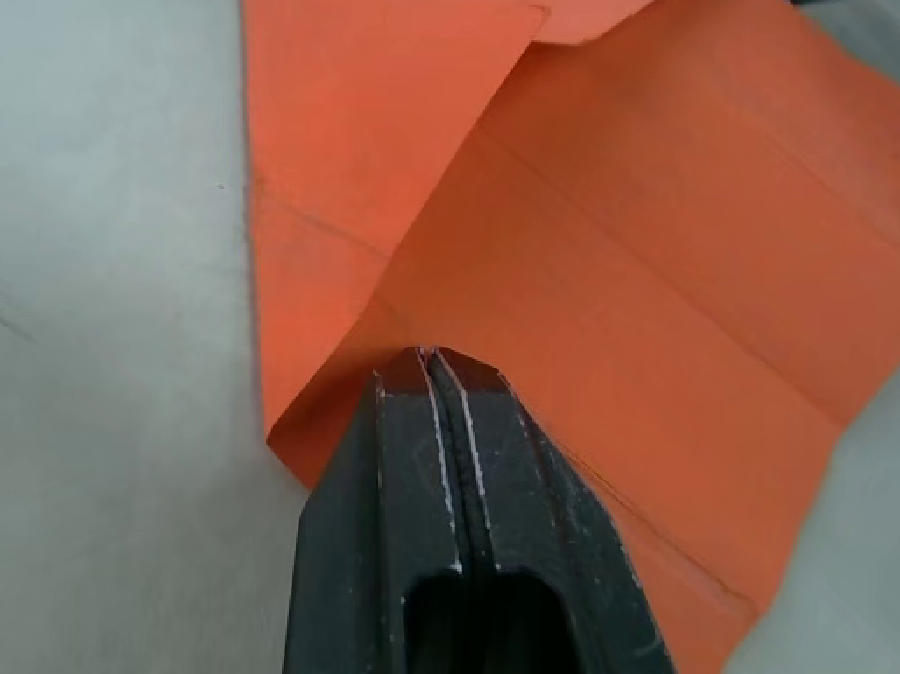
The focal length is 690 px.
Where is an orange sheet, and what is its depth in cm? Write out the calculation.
Location: (592, 168)
Edges: (248, 63), (856, 410)
Apparent size = sqrt((856 - 248)**2 + (410 - 63)**2) = 700 px
Real size ~ 12.3 cm
Distance from the camera = focal length * real size / apparent size = 690 * 12.3 / 700 = 12.1 cm
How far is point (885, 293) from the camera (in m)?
0.130
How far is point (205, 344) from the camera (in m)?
0.098
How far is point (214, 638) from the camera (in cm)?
8.4
